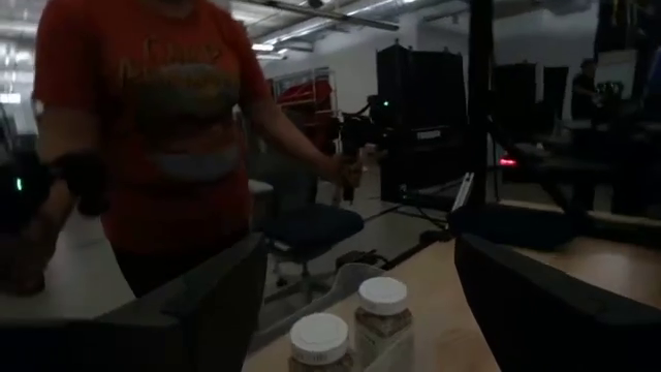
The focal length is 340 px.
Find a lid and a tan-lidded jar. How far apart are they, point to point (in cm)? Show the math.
Lid: pixel (320, 332), depth ≈ 25.8 cm
Tan-lidded jar: pixel (384, 316), depth ≈ 29.6 cm
Gap in the image plane ≈ 5.5 cm
Depth gap = 29.6 − 25.8 = 3.8 cm
Total distance = √(gap in the image plane² + depth gap²) = √(5.5² + 3.8²) = 6.7 cm
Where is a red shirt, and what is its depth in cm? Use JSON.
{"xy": [138, 66], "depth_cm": 61.8}
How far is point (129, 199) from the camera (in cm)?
69.9
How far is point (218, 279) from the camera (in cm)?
7.3
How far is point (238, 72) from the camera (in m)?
0.747
